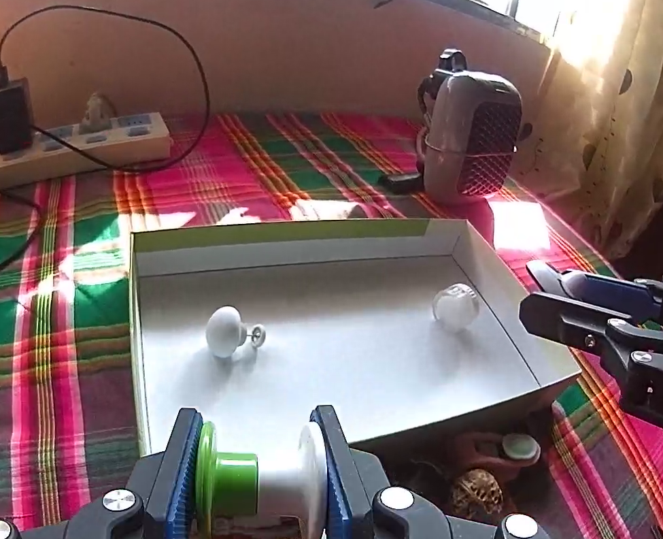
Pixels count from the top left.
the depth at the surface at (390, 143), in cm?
52 cm.
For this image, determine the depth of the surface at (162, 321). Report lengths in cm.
22 cm.
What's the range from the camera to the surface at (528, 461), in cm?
18 cm.
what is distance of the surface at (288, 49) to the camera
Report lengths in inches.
19 in.
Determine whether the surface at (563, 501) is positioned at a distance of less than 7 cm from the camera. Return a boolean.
False
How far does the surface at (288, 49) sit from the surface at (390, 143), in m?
0.17 m.
